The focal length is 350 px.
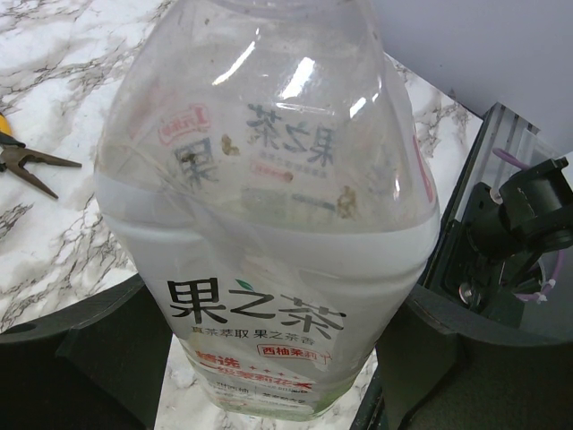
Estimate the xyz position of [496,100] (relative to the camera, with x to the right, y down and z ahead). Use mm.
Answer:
(375, -215, 629)

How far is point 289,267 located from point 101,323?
45 millimetres

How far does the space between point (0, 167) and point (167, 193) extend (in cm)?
37.6

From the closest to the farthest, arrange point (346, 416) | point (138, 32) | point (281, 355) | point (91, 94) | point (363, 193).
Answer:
point (363, 193)
point (281, 355)
point (346, 416)
point (91, 94)
point (138, 32)

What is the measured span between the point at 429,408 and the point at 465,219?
1.502ft

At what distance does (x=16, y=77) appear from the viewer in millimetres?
396

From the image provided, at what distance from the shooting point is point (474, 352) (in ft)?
0.207

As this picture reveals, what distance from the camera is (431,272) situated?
0.441 m

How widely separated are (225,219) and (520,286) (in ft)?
1.690

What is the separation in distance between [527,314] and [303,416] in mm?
424

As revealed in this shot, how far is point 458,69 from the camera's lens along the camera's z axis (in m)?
0.620

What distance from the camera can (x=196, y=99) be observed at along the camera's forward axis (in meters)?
0.076

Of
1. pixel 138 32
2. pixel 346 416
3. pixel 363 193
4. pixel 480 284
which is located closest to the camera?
pixel 363 193

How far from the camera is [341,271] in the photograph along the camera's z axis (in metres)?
0.070

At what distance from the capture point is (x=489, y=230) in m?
0.434

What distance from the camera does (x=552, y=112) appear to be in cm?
59.7

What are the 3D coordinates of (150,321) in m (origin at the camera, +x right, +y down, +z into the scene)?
(-0.043, 0.032, 0.108)

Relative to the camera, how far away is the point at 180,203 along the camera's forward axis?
0.233ft

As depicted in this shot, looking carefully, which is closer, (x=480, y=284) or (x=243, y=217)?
(x=243, y=217)

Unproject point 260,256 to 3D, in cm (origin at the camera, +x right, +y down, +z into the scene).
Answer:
(-0.6, 0.8, 7.3)

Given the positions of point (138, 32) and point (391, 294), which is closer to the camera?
point (391, 294)

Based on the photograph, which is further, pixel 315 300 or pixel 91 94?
pixel 91 94

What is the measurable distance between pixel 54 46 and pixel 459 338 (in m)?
0.539
